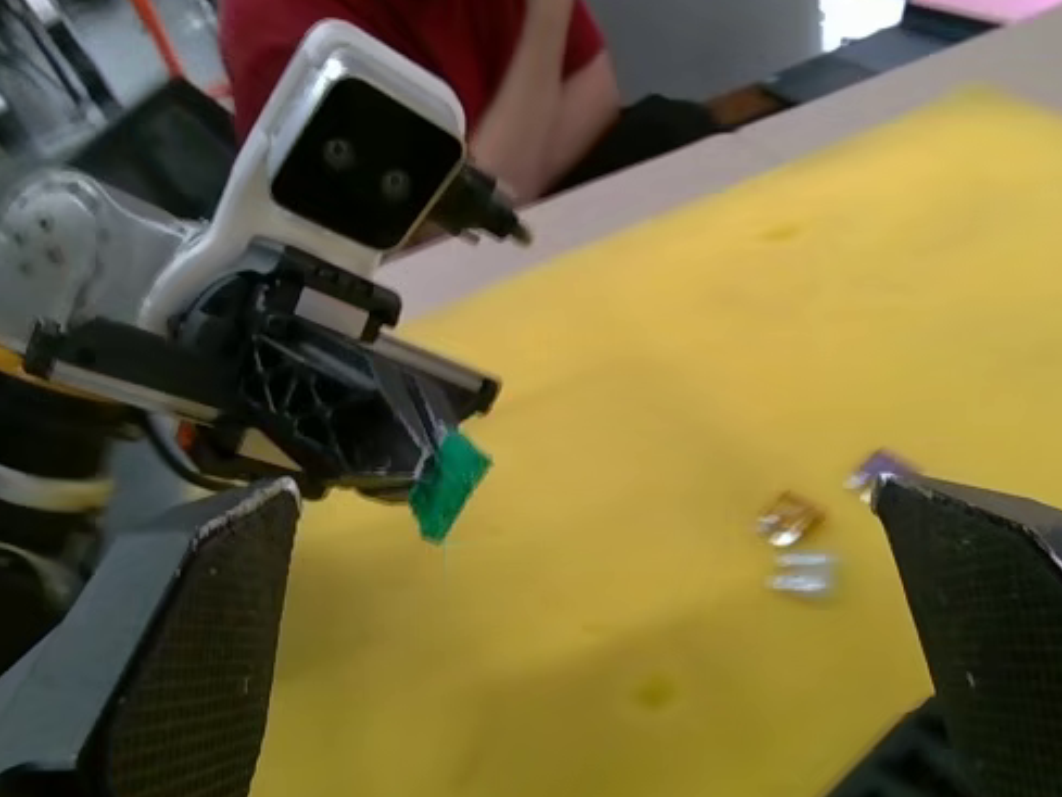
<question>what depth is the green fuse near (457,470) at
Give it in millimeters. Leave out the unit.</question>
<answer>143</answer>
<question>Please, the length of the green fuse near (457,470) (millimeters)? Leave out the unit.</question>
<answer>17</answer>
